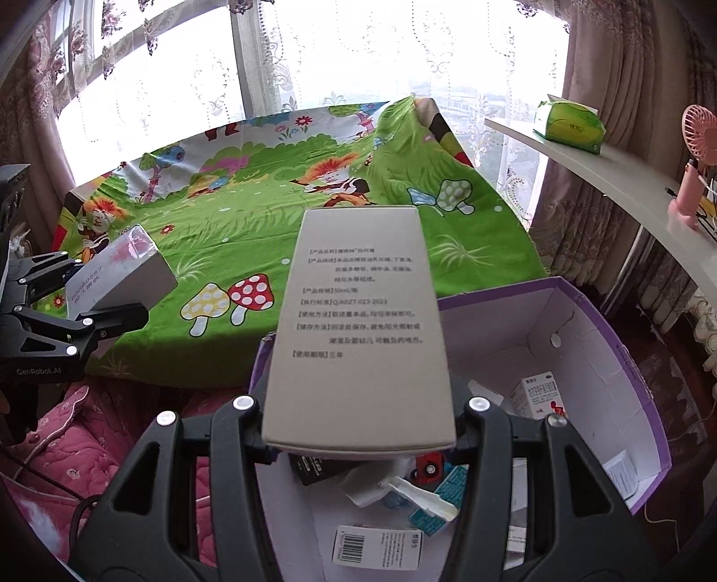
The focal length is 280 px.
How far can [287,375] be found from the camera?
7.5cm

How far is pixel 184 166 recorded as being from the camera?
0.59m

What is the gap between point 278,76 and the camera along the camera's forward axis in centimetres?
57.9

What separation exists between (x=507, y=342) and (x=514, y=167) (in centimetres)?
74.4

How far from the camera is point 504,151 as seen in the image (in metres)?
0.65

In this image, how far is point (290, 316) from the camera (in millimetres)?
86

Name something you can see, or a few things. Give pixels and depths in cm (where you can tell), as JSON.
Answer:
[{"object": "green tissue pack", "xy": [569, 121], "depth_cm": 33.8}, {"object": "pink fan", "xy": [694, 156]}, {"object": "pink quilt", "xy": [67, 438]}, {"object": "open purple storage box", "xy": [596, 322], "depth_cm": 19.6}, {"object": "white shelf", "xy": [605, 188]}]

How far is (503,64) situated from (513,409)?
811 mm

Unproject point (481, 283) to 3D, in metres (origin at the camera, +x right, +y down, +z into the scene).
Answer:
(0.117, 0.004, 0.253)

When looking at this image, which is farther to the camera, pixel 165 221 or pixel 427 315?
pixel 165 221

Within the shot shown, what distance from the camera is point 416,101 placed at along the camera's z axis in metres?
0.43

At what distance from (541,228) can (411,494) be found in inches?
37.48

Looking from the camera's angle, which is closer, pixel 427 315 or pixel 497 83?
pixel 427 315

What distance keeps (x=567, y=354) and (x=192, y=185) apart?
81.6cm

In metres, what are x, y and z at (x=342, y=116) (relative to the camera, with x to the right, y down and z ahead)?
(-0.052, -0.415, 0.618)

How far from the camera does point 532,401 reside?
0.21 metres

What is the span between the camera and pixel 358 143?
0.55m

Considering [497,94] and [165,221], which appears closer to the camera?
[165,221]
